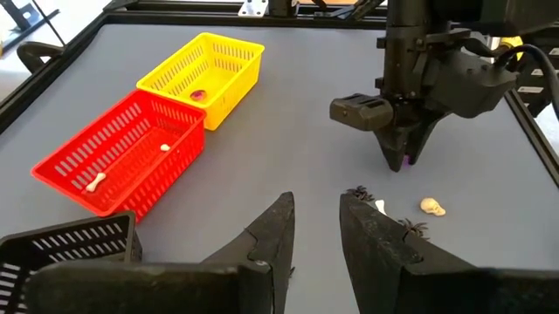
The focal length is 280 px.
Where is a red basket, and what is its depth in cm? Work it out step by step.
Location: (115, 147)
Edge pixels: (94, 122), (168, 187)
Span in pixels = sqrt((168 - 94)**2 + (187 - 122)**2) = 98 px
True span ~ 11.6 cm
Depth = focal length * true span / span in pixels = 280 * 11.6 / 98 = 33.1 cm
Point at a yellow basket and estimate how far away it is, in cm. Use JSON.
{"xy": [214, 65], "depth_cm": 46.9}
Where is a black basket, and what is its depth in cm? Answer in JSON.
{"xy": [93, 238], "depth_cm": 26.0}
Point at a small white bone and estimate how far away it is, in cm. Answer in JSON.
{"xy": [101, 175], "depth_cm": 33.7}
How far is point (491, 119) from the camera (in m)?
0.389
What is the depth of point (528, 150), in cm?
35.3
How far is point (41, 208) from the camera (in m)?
0.320
